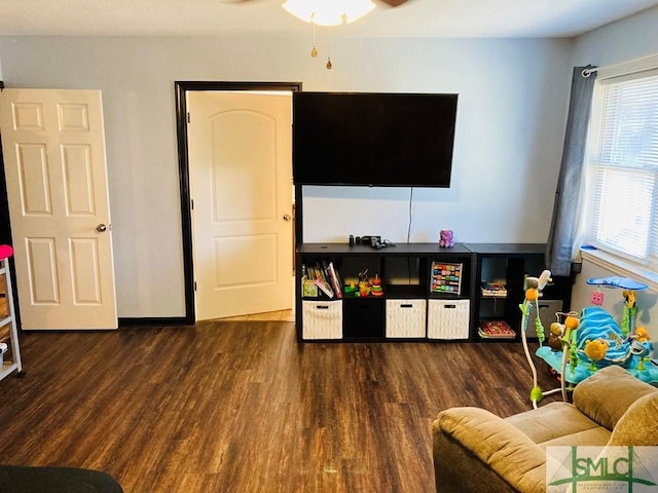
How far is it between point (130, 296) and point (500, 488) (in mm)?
3508

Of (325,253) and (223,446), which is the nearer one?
(223,446)

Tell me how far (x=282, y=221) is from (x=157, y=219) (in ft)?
3.57

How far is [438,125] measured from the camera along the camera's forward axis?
3.83 m

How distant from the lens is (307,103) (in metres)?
3.78

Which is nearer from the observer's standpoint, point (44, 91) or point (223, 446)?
point (223, 446)

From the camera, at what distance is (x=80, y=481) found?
1656 millimetres

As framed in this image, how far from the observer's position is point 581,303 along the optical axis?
12.6ft

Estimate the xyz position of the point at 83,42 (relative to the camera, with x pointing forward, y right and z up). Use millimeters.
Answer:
(3891, -1886, 1570)

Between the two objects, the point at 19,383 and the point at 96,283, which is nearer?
the point at 19,383

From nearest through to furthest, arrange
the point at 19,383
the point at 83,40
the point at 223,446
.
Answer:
the point at 223,446 → the point at 19,383 → the point at 83,40

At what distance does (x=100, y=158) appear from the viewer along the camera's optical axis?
3.93 m

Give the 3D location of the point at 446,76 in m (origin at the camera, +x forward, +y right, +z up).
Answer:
(4.01, 0.93, 1.35)

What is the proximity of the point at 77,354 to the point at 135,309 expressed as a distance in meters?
0.65

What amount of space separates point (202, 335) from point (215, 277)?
1.88ft

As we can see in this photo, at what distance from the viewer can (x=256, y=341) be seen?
4.03 meters

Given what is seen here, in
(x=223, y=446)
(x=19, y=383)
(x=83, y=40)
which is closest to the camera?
(x=223, y=446)

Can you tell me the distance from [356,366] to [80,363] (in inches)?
77.4

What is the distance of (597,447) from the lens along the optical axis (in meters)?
1.85

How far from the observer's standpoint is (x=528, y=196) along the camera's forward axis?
4.18m

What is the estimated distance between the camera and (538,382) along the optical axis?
10.9 feet

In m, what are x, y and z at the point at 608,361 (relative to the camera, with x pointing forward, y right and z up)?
(2.83, 1.56, -0.64)

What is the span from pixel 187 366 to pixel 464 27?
3079 millimetres
